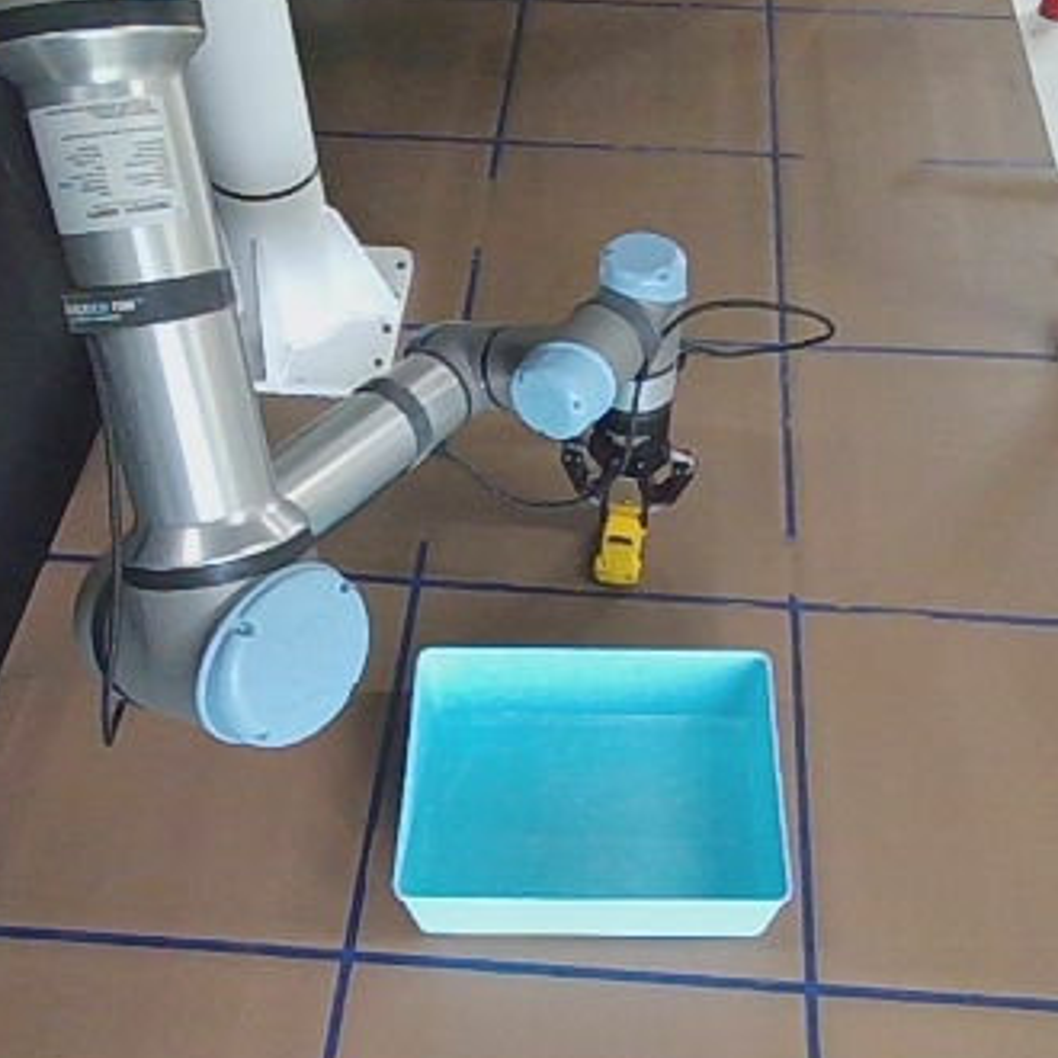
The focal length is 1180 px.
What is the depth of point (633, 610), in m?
1.23
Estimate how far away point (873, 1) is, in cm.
194.5
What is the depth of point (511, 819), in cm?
109.1
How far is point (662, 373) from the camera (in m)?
1.07
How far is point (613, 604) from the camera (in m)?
1.24
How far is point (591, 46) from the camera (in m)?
1.86
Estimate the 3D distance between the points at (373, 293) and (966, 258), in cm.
77.8
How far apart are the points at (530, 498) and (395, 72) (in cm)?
88.8
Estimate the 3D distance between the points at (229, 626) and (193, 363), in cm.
14.9
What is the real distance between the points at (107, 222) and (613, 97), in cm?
133.4
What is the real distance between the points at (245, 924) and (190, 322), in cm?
58.4
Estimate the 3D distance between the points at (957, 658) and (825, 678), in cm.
13.8
